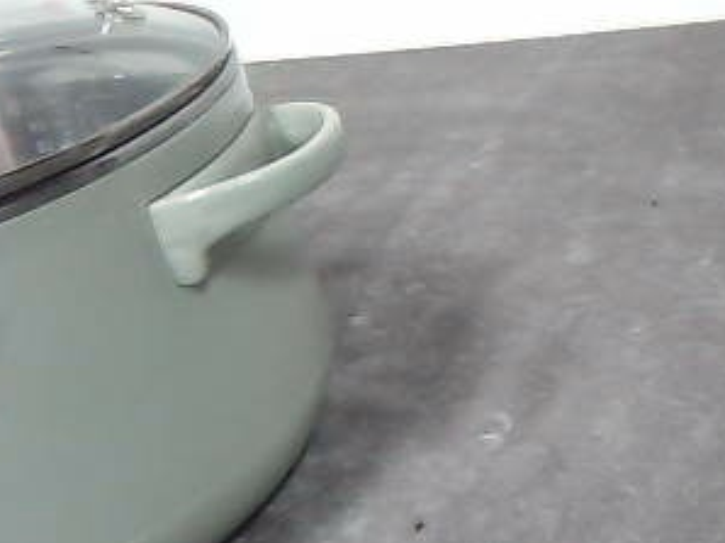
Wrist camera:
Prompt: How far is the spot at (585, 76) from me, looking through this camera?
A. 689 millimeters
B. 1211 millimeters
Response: A. 689 millimeters

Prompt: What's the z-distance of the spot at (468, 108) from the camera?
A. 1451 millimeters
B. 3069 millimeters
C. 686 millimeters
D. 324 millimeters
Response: C. 686 millimeters

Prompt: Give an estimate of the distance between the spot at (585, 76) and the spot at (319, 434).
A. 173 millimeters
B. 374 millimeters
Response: B. 374 millimeters

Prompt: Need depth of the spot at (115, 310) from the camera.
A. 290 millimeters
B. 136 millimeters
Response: A. 290 millimeters

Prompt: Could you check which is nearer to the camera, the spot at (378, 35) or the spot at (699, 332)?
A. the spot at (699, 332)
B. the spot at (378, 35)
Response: A. the spot at (699, 332)

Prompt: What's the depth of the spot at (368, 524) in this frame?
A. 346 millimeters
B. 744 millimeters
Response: A. 346 millimeters

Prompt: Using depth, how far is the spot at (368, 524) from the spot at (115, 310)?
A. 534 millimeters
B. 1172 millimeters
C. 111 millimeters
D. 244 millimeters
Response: C. 111 millimeters

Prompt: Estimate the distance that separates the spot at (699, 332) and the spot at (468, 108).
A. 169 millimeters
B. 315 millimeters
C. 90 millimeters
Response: B. 315 millimeters

